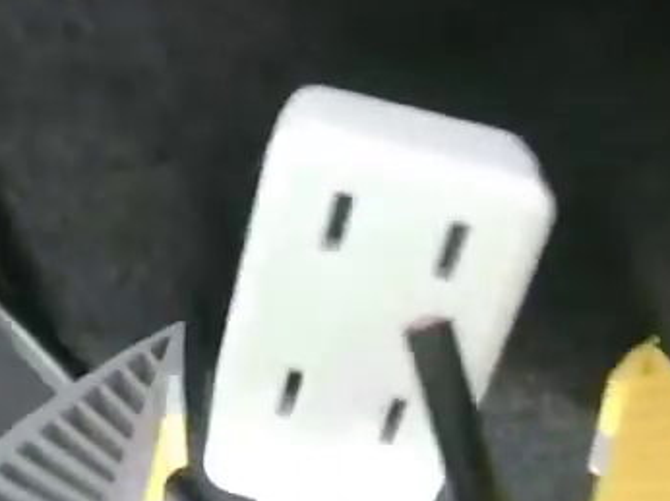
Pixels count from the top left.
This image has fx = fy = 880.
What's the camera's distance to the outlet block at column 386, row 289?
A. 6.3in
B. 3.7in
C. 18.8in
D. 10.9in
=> B
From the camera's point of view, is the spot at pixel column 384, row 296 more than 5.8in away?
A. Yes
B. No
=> B
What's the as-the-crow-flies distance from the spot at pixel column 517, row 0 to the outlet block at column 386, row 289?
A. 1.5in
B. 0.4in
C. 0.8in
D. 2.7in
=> A
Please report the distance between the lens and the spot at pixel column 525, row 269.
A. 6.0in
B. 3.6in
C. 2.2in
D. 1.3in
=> B
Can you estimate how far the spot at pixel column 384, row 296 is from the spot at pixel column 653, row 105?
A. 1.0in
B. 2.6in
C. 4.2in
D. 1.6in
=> D
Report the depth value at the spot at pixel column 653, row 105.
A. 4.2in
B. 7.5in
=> A
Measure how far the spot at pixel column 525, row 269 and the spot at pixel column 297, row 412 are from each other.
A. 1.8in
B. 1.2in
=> B
